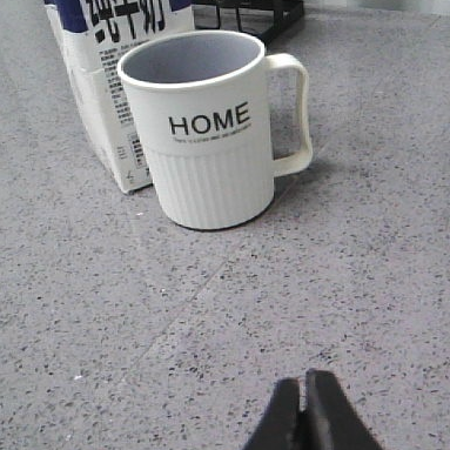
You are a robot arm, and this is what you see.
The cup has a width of 9.9 cm.
